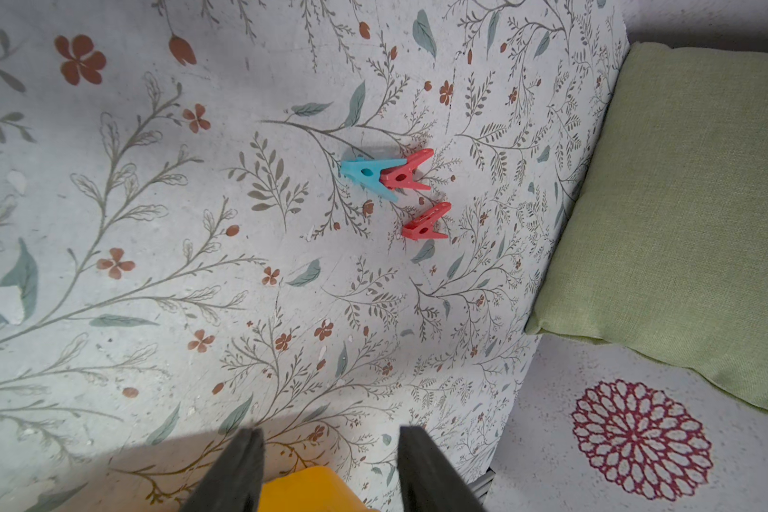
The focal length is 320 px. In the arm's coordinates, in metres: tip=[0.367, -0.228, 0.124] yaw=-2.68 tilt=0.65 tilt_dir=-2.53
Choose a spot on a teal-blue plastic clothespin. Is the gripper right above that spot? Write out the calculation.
Teal-blue plastic clothespin: at (362, 172)
Where the gripper would land: (212, 291)
Offset right in the picture ≈ 0.108 m
Offset up in the picture ≈ 0.056 m
Picture right, in the arm's axes = (cos(yaw), sin(yaw)) = (cos(-2.68), sin(-2.68)) = (-0.895, -0.445)
Picture up, in the arm's axes = (-sin(yaw), cos(yaw)) = (0.445, -0.895)
Move = offset right * picture right + offset up * picture up = 0.108 * (-0.895, -0.445) + 0.056 * (0.445, -0.895) = (-0.072, -0.098) m
Goal = tip + move = (0.367, -0.228) + (-0.072, -0.098) = (0.295, -0.326) m
Length of the move = sqrt((-0.072)^2 + (-0.098)^2) = 0.122 m
Lined up (within 0.02 m)? 0.122 >= 0.02, so no
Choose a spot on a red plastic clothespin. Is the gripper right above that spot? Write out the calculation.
Red plastic clothespin: at (419, 229)
Where the gripper would land: (212, 291)
Offset right in the picture ≈ 0.169 m
Offset up in the picture ≈ 0.008 m
Picture right, in the arm's axes = (cos(yaw), sin(yaw)) = (cos(-2.68), sin(-2.68)) = (-0.895, -0.445)
Picture up, in the arm's axes = (-sin(yaw), cos(yaw)) = (0.445, -0.895)
Move = offset right * picture right + offset up * picture up = 0.169 * (-0.895, -0.445) + 0.008 * (0.445, -0.895) = (-0.148, -0.082) m
Goal = tip + move = (0.367, -0.228) + (-0.148, -0.082) = (0.219, -0.310) m
Length of the move = sqrt((-0.148)^2 + (-0.082)^2) = 0.169 m
Lined up (within 0.02 m)? 0.169 >= 0.02, so no
